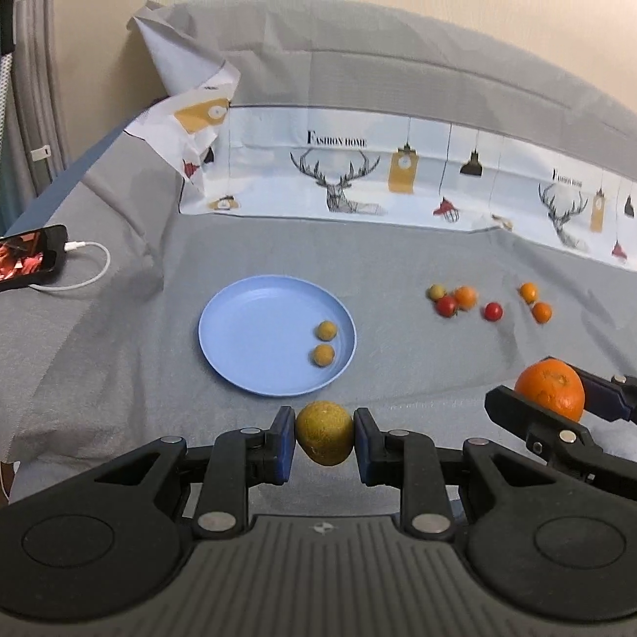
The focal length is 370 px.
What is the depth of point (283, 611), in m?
0.040
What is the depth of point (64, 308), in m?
0.267
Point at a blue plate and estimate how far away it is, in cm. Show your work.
Pixel: (258, 338)
Edge pixels: (197, 336), (356, 336)
Span in the image = 356 - 197 = 159 px
True span ≈ 19.5 cm
Distance = focal length * true span / span in the image = 370 * 19.5 / 159 = 45.4 cm
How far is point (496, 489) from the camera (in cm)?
6.7
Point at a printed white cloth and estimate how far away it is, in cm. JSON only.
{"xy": [386, 172], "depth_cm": 73.4}
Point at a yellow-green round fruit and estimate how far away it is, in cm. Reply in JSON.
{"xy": [325, 439], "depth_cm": 12.7}
